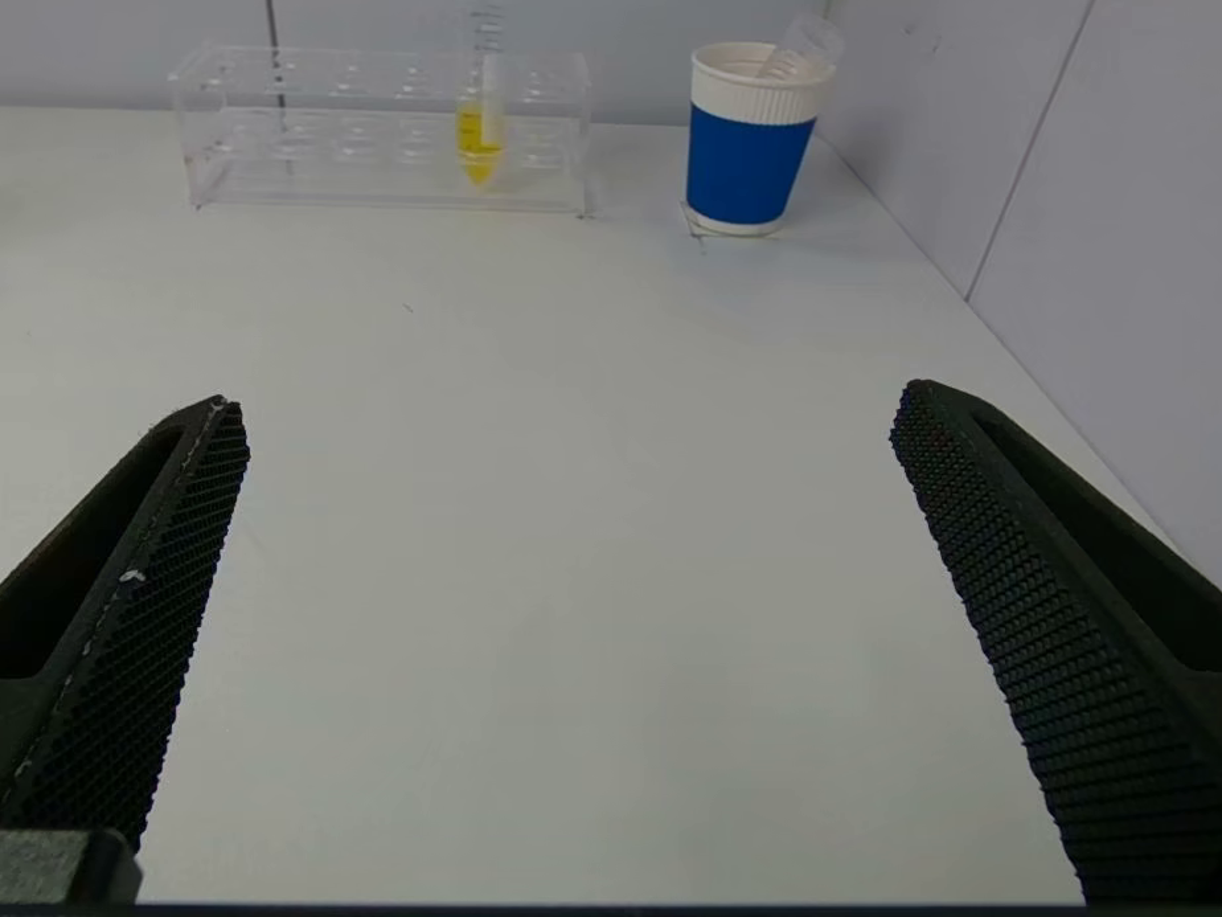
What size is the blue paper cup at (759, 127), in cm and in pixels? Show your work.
True size ≈ 11.1 cm
Edge pixels: (754, 234), (764, 44)
Size in the image = √((764 − 754)² + (234 − 44)²) = 190 px
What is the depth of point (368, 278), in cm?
44.9
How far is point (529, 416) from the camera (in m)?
0.360
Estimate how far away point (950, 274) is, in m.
0.473
